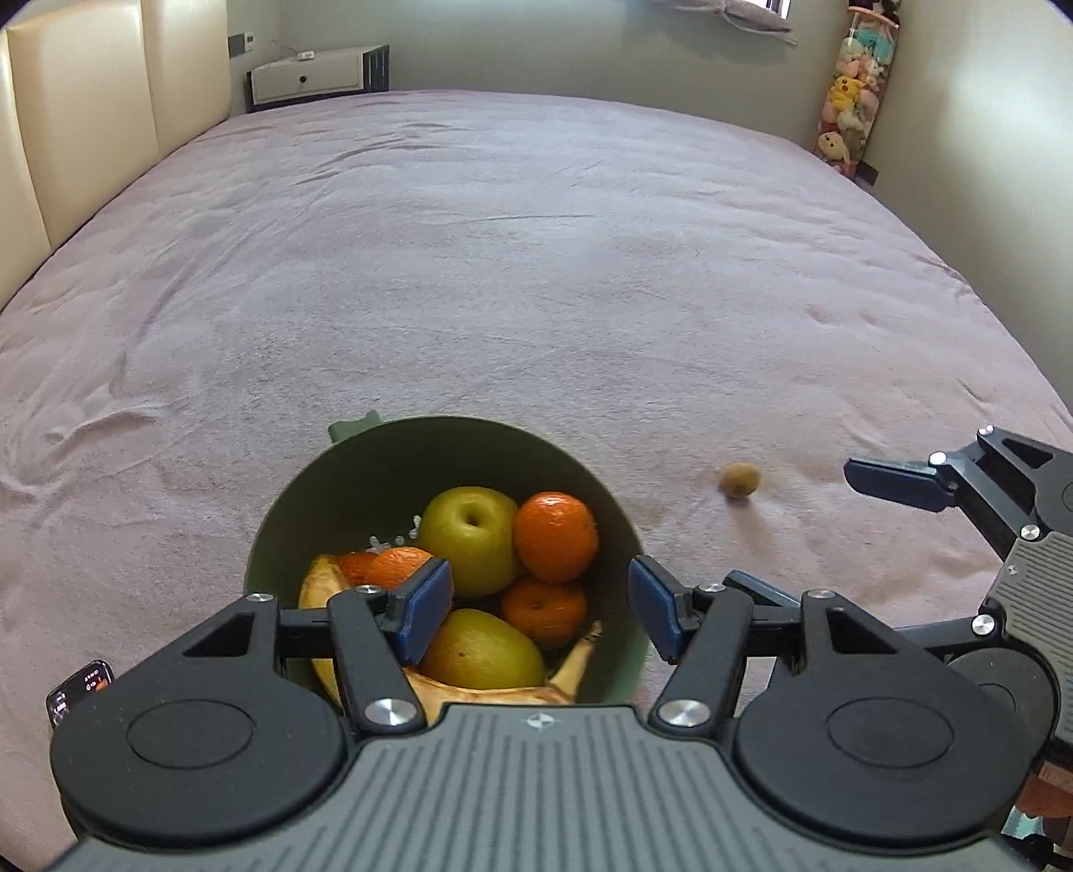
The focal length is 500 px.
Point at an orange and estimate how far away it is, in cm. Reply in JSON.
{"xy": [556, 540], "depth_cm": 24.9}
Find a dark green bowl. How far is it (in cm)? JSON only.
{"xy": [381, 470], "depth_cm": 28.1}
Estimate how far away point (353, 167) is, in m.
0.749
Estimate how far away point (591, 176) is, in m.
0.759
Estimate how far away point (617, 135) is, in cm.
95.5
